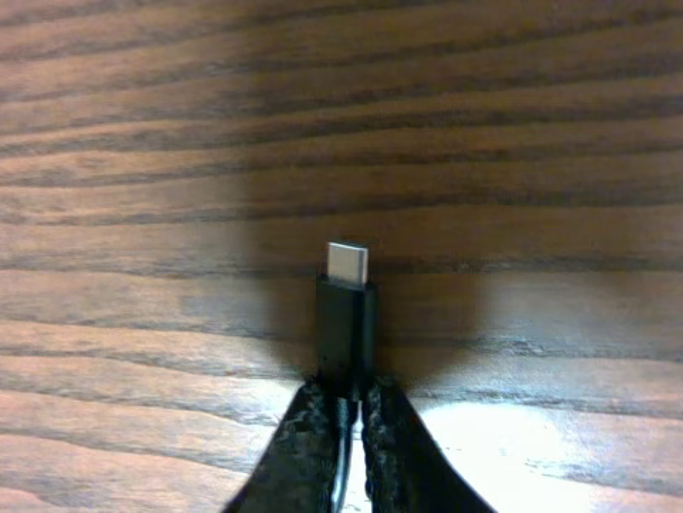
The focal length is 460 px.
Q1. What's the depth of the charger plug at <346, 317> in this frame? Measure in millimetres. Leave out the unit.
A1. 87

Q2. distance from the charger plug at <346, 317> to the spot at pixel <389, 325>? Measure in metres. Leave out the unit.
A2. 0.009

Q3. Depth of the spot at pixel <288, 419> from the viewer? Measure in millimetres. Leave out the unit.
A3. 82

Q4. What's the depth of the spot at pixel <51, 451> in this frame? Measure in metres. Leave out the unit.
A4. 0.118

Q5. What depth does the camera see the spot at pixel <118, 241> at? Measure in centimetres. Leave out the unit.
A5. 9.4

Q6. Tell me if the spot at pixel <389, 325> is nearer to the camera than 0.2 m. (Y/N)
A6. Y

